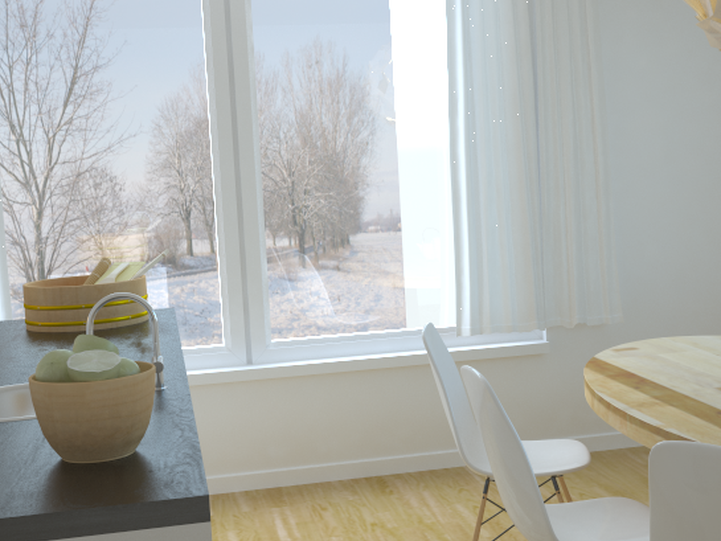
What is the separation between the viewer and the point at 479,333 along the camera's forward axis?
17.2ft

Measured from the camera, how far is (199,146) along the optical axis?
5.15 meters

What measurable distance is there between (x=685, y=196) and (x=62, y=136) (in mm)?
2841

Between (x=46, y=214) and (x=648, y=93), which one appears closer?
(x=46, y=214)

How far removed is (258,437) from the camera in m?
5.20

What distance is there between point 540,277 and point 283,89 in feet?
4.65

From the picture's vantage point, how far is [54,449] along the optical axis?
6.43 feet

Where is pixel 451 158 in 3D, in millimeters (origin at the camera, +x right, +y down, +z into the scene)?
(411, -505, 5233)

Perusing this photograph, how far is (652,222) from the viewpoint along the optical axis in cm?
545

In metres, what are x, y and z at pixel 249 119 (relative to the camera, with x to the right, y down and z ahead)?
(-0.48, -0.66, 5.14)

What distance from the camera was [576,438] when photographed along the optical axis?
546 cm

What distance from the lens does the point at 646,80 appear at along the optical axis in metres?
5.38

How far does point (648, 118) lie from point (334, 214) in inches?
60.7

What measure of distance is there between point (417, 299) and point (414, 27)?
1.24 m

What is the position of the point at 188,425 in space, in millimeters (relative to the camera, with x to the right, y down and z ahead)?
(-316, 286, 2191)

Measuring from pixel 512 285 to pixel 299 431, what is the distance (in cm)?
115

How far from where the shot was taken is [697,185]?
5.47 meters

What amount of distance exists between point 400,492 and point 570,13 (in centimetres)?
226

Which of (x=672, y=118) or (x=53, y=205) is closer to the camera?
(x=53, y=205)

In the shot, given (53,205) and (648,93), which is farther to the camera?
(648,93)

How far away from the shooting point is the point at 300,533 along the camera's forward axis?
14.9ft
